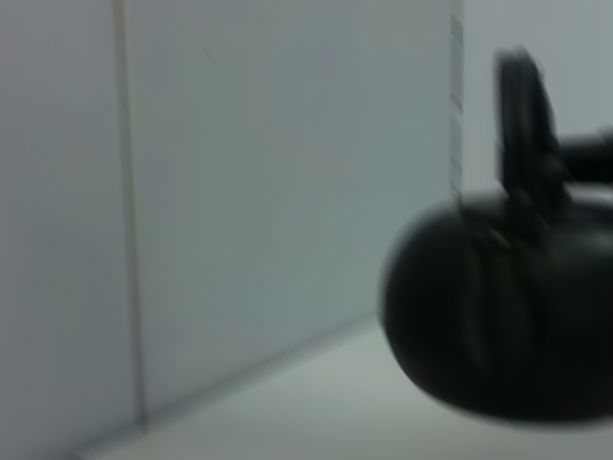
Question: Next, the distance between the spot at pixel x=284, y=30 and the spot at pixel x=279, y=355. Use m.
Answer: about 0.22 metres

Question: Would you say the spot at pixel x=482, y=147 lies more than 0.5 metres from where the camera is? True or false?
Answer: true

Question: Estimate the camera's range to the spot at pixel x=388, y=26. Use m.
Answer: about 0.89 metres

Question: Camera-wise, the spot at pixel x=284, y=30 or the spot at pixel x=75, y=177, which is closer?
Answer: the spot at pixel x=75, y=177

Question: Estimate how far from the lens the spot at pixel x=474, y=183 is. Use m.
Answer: about 1.00 metres

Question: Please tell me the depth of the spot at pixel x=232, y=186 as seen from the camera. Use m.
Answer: about 0.74 metres

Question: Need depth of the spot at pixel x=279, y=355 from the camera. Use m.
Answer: about 0.80 metres

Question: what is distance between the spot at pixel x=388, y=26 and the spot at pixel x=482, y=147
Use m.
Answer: about 0.16 metres

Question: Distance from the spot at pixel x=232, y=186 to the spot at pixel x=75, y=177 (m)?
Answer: about 0.14 metres

